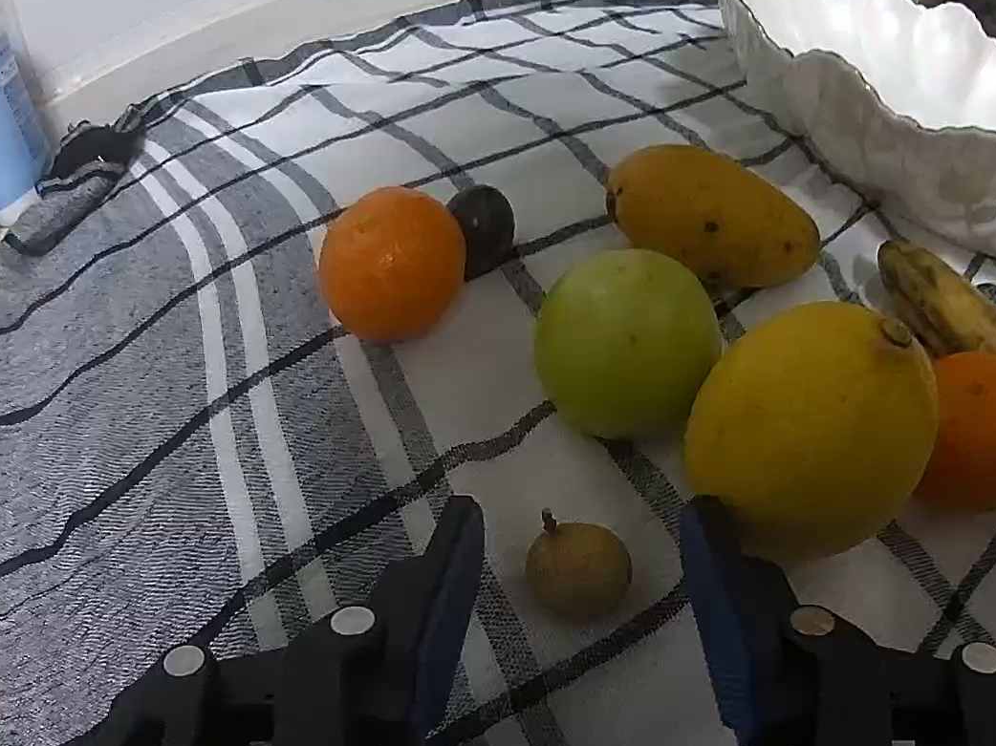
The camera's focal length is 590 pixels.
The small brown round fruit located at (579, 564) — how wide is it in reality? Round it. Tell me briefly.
About 2 cm, judging by the image.

